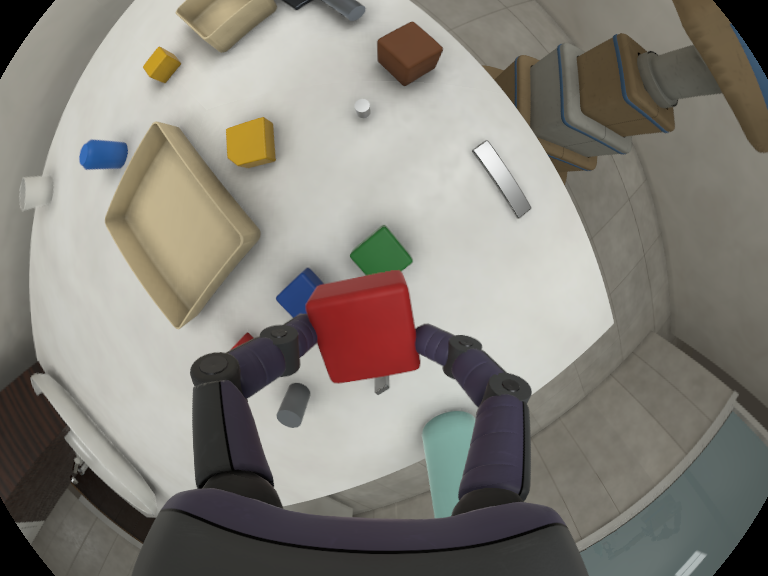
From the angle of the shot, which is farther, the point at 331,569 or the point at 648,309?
the point at 648,309

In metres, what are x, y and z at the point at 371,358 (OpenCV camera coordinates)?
(-0.006, 0.035, 0.129)

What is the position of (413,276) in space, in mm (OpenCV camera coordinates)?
(35, -14, 311)

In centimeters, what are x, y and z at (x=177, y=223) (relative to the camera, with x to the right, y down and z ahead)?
(-28.5, -8.9, 27.8)

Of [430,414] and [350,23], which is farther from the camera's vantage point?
[430,414]

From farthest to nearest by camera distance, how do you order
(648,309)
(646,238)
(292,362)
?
(648,309) → (646,238) → (292,362)

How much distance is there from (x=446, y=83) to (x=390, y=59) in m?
0.076

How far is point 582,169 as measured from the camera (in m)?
0.642

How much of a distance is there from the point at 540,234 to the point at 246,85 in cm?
42.0

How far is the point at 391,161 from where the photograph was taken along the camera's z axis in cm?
26.8

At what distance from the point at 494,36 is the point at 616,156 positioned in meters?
0.981

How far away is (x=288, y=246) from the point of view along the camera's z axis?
29.7cm

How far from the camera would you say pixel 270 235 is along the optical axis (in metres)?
0.292

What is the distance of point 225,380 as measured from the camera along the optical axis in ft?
0.233

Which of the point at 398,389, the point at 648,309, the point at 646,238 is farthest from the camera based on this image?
the point at 648,309

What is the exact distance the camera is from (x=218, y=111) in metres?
0.236

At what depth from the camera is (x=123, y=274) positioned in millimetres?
301

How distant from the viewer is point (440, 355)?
0.118m

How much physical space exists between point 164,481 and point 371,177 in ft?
4.021

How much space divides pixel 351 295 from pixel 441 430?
32.6 centimetres

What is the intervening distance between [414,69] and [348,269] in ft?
0.775

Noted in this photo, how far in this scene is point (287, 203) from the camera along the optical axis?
28.0 centimetres

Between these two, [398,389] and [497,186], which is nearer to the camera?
[497,186]
